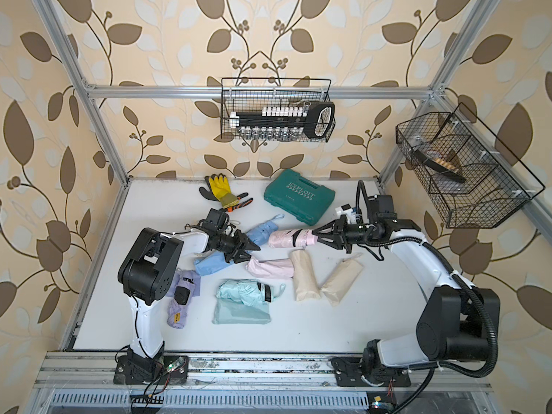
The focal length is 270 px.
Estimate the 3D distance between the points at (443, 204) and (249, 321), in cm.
61.0
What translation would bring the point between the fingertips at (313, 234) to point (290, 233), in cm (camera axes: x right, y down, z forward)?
-6.2, -0.1, 3.8
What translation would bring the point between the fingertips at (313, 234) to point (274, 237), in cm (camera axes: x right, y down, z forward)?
-11.2, 1.6, 5.4
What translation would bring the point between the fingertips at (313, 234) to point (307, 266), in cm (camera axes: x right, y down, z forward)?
0.5, 11.9, 9.4
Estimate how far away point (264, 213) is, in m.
1.12
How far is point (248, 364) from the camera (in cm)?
76.4
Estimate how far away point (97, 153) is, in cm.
106.2
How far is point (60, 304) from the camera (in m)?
0.84
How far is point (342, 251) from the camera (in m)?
0.78
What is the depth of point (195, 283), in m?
0.91
